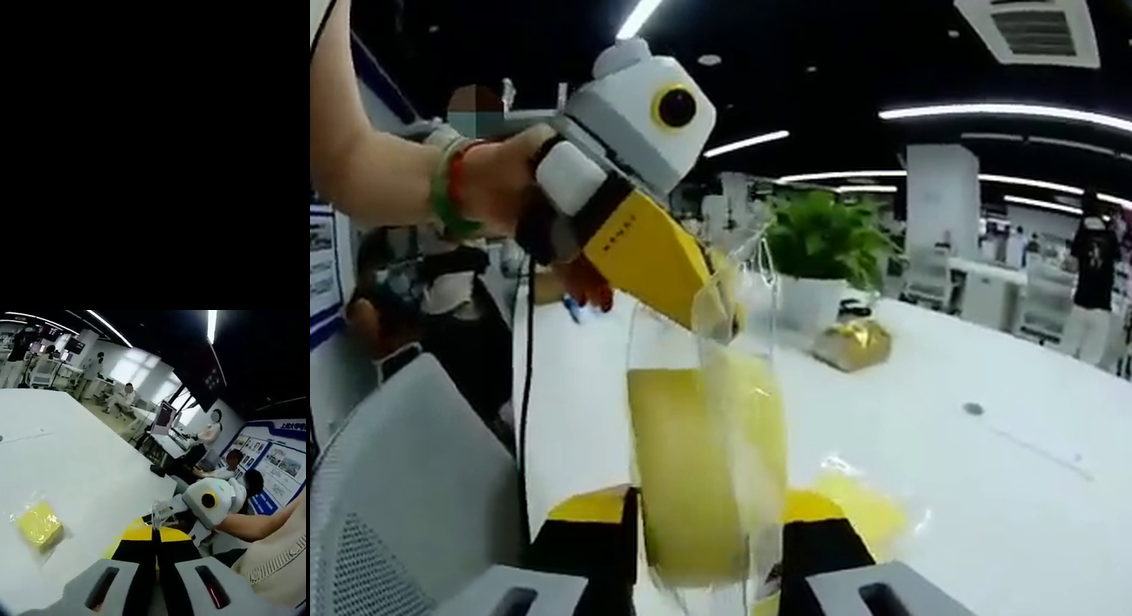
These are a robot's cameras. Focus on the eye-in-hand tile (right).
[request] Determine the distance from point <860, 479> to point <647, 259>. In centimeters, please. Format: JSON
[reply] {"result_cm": 34.8}
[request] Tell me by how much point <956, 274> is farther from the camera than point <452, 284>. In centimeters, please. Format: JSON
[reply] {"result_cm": 185.5}
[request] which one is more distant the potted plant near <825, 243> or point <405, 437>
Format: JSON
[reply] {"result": "potted plant near <825, 243>"}
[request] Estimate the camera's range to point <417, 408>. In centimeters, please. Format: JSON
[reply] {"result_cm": 21.7}
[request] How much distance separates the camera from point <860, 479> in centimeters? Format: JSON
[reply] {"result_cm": 32.5}
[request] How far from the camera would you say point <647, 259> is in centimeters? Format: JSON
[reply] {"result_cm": 9.8}
